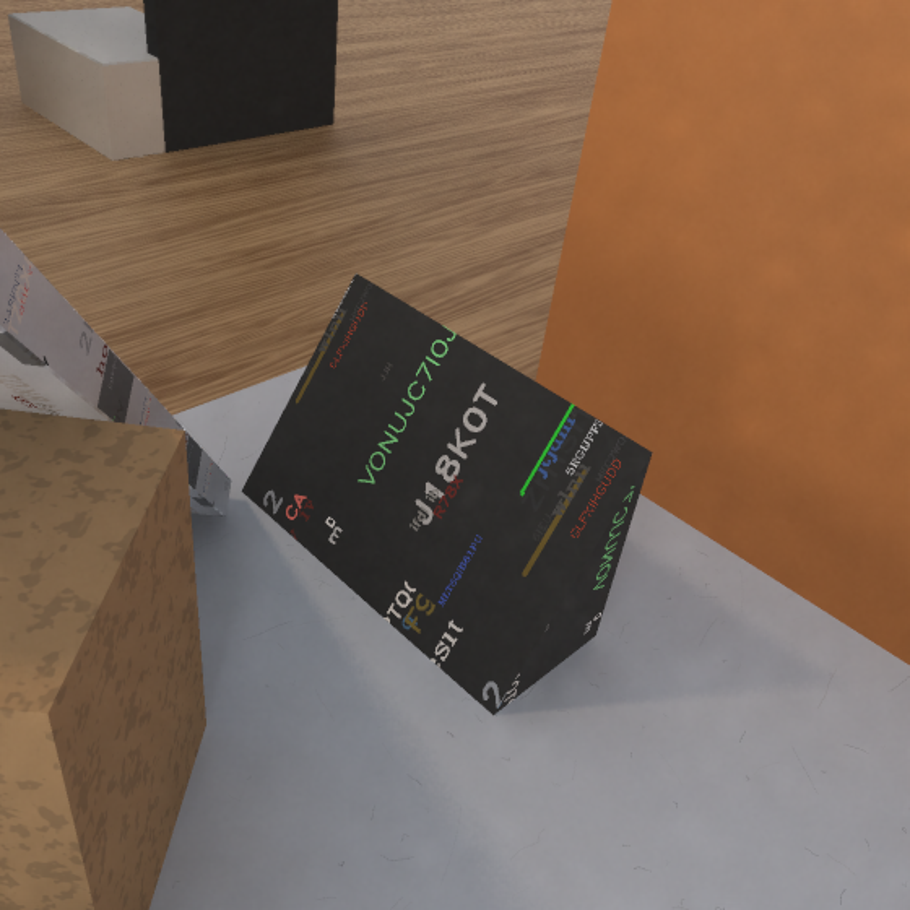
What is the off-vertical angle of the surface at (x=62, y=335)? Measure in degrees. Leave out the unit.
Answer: 0
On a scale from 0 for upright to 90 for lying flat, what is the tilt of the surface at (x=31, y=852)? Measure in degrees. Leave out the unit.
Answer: 0
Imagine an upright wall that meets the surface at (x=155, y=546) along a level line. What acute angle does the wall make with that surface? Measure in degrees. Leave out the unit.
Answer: 0
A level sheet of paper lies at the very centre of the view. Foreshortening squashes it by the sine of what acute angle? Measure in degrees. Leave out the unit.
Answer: 37
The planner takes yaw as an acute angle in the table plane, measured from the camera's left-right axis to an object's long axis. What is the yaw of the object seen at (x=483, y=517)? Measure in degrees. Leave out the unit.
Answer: 45
